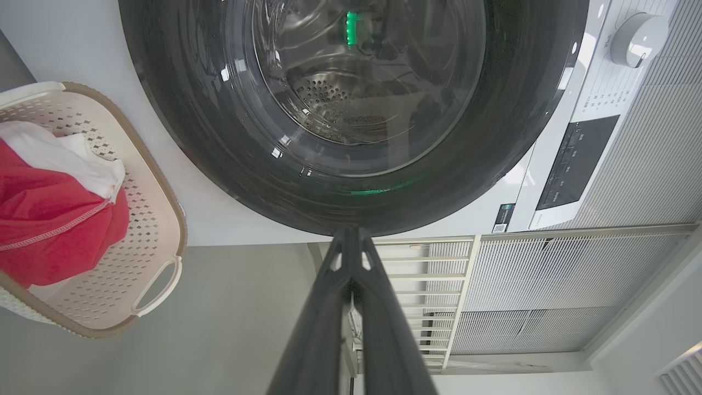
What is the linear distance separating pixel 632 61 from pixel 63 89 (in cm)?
65.7

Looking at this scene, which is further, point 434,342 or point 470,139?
point 434,342

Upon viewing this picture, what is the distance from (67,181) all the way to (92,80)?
0.477ft

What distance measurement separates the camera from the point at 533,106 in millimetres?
291

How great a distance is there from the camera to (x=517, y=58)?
27.6 centimetres

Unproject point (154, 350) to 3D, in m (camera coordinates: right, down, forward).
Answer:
(-0.399, 0.327, 0.519)

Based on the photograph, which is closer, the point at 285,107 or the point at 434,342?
the point at 285,107

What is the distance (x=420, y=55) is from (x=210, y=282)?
29.50 inches

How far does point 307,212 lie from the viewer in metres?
0.397

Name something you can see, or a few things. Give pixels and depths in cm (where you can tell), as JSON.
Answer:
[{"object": "cream basket", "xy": [159, 219], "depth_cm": 43.1}, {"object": "clothes", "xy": [50, 219]}]

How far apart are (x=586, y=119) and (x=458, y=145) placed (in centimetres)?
18.2

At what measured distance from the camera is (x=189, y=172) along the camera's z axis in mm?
409

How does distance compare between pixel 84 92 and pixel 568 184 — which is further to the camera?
pixel 568 184

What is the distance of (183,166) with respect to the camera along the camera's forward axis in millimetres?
403

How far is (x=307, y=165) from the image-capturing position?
0.390 m

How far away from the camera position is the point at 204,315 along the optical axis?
2.249 feet

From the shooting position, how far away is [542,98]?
0.283m

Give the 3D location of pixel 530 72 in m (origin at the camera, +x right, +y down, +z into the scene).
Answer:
(0.192, -0.125, 0.276)
